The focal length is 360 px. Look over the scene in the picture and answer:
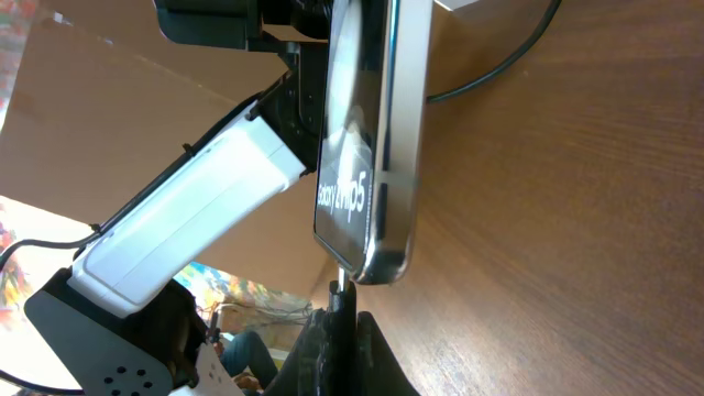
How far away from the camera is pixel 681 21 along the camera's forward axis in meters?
0.339

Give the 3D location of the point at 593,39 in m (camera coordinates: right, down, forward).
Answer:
(0.295, -0.190, 0.426)

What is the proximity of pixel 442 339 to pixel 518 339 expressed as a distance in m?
0.118

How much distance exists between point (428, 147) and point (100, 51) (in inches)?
26.03

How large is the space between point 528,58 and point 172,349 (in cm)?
57.4

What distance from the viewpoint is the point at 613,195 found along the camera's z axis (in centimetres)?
33.4

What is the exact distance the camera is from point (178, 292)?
33.1 cm

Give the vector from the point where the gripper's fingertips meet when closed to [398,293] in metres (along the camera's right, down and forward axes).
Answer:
(0.083, 0.125, 0.497)

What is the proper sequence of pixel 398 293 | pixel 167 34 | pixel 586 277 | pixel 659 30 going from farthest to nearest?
pixel 398 293 → pixel 659 30 → pixel 586 277 → pixel 167 34

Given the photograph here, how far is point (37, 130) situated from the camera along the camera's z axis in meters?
0.705

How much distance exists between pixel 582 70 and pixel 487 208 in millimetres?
198

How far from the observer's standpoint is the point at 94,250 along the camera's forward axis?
0.250m

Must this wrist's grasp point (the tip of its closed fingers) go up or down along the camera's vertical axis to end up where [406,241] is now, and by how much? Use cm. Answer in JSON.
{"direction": "up", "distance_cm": 2.8}

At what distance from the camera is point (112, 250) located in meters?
0.249

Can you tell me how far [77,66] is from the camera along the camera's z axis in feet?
2.243

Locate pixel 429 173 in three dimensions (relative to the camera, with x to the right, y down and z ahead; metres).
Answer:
(0.147, -0.043, 0.652)

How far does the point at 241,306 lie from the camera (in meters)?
1.988

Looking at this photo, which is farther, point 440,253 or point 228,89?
point 228,89

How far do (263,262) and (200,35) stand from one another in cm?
74.9

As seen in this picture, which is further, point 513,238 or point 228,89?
point 228,89

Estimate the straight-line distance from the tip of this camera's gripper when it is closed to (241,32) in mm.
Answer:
194

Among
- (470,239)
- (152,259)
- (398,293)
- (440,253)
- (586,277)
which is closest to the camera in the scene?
(152,259)

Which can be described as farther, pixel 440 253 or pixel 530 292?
pixel 440 253

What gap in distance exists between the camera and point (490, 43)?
2.081 feet

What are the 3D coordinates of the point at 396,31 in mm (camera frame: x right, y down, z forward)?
(7, -26, 55)

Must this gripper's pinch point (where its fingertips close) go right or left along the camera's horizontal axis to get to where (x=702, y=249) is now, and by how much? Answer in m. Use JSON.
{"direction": "right", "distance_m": 0.259}

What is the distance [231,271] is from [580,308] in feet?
2.526
